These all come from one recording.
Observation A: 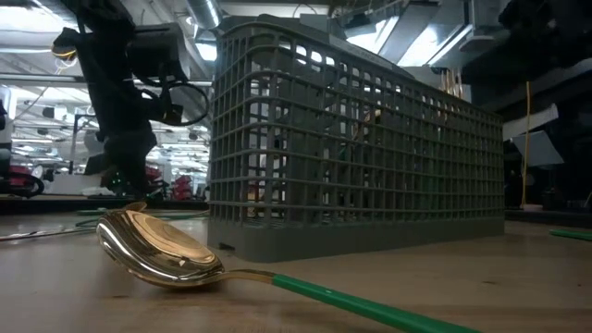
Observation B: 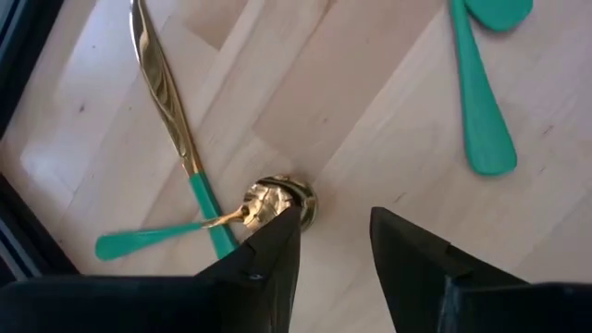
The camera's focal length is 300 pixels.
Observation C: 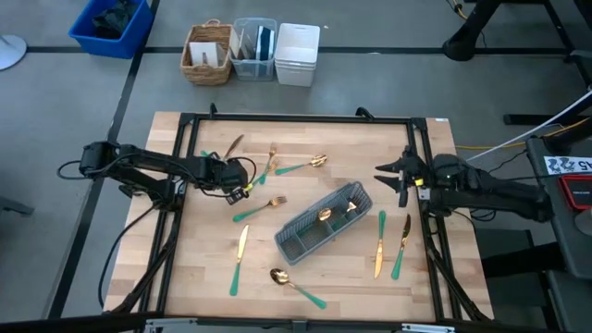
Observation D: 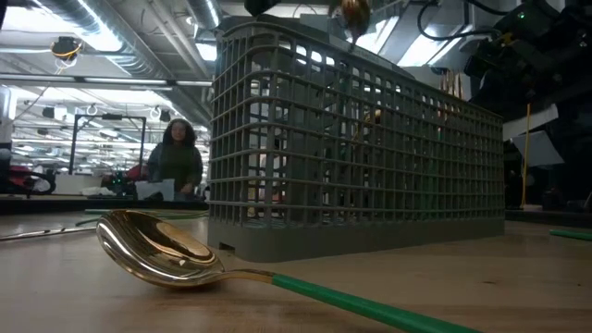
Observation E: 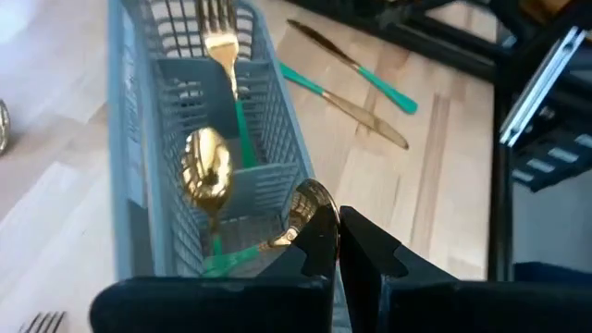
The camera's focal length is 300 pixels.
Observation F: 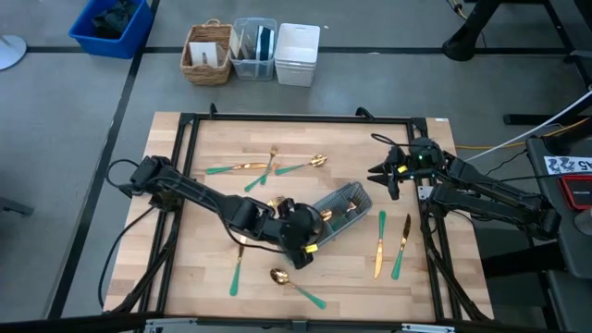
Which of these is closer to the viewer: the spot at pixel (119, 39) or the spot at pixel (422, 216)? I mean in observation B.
the spot at pixel (422, 216)
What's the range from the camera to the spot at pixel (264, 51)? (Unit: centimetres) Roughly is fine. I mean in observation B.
17cm
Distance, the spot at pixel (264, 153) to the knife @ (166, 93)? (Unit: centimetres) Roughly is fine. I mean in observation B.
8cm
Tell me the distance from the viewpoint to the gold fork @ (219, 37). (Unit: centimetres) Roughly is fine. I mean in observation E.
22cm
